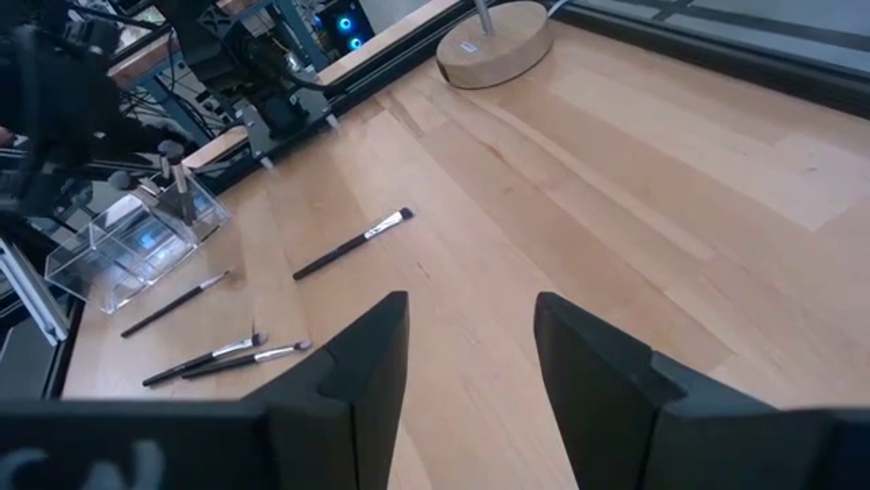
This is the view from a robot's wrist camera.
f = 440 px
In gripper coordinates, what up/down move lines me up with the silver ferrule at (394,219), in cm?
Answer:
down 7.5 cm
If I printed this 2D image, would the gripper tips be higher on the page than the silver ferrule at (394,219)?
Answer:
no
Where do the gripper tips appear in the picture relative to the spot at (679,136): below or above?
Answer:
below
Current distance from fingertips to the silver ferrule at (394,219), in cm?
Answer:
33.0 cm
